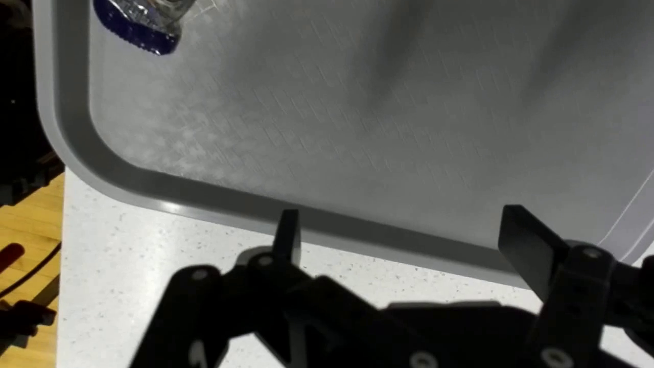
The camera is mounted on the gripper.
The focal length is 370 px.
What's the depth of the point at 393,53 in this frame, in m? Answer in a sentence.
The range from the camera to the point at 393,53 is 0.222 m.
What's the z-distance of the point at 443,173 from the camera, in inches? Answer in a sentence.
The point at 443,173 appears at a camera distance of 10.1 in.
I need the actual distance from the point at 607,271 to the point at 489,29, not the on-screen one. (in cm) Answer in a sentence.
The 3D distance between the point at 607,271 and the point at 489,29 comes to 16.3 cm.
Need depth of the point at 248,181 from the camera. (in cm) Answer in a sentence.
Looking through the camera, the point at 248,181 is about 25.6 cm away.
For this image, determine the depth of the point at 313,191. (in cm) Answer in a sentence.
The point at 313,191 is at a depth of 26.1 cm.
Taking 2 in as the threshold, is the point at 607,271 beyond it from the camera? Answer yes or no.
yes
